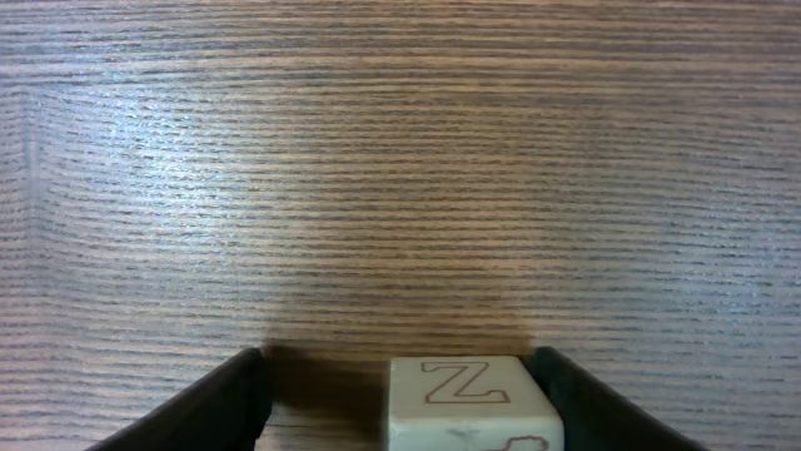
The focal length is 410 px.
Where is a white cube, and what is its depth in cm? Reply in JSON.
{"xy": [468, 401], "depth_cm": 7.5}
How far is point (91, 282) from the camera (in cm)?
9.9
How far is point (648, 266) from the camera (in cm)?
9.7
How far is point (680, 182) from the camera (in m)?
0.096
